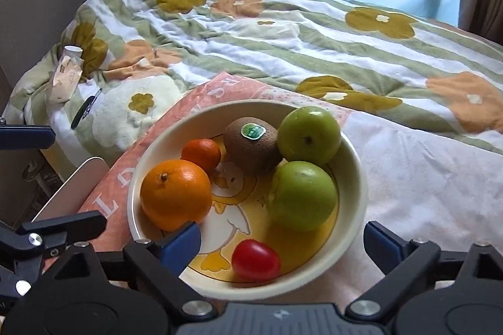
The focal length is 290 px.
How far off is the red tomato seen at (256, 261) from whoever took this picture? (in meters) 0.184 m.
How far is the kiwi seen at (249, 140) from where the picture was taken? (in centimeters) 24.4 cm.
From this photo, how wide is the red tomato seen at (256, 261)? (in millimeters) 34 mm.
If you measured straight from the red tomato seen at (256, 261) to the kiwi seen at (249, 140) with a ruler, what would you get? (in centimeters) 10.4 cm.
